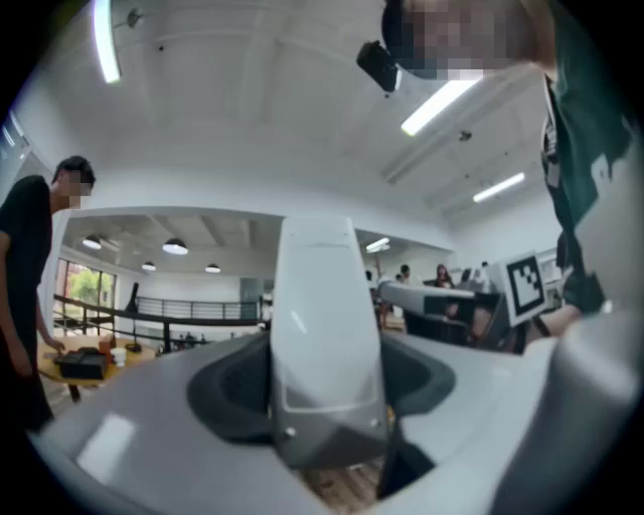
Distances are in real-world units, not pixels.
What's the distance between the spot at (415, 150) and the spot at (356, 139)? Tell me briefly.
It's about 112 centimeters.

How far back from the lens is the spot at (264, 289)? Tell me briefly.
Maybe 676 centimeters.

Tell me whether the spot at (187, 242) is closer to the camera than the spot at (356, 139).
Nope.

